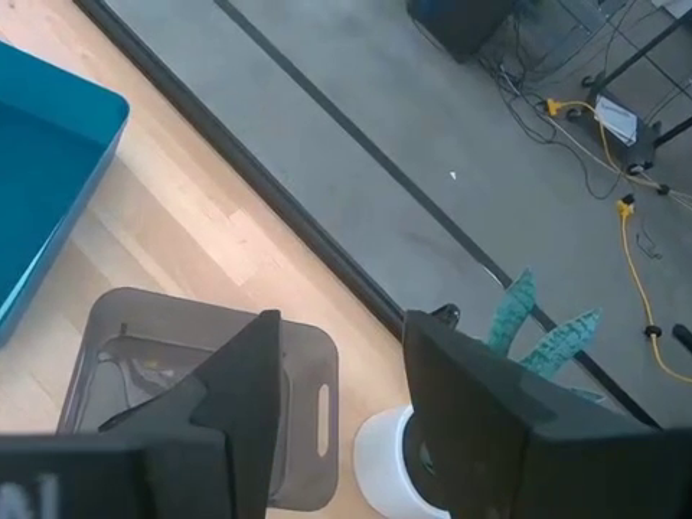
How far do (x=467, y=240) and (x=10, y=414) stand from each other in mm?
1914

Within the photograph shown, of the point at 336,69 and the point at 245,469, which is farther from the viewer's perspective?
the point at 336,69

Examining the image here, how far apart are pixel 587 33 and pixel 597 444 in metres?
3.186

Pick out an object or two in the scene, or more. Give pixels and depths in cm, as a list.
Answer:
- grey bin (175, 326): 38.4 cm

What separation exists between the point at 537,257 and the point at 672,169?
1.899 m

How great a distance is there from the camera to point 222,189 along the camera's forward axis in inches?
20.12

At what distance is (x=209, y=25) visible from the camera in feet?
6.225

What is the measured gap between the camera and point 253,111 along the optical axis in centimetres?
179.9

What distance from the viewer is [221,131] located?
20.90 inches

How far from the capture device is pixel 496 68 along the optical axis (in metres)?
2.842

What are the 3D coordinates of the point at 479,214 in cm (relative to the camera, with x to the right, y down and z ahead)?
(60.5, -20.9, 219.5)

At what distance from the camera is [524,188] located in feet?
8.120

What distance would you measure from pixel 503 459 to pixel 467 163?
2385 mm

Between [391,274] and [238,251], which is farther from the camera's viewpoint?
[391,274]

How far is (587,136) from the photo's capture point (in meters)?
3.087

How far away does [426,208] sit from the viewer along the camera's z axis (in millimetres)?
2027

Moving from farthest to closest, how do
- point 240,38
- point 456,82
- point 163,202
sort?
point 456,82 → point 240,38 → point 163,202

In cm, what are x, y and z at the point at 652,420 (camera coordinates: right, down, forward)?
(131.1, 69.2, 211.5)
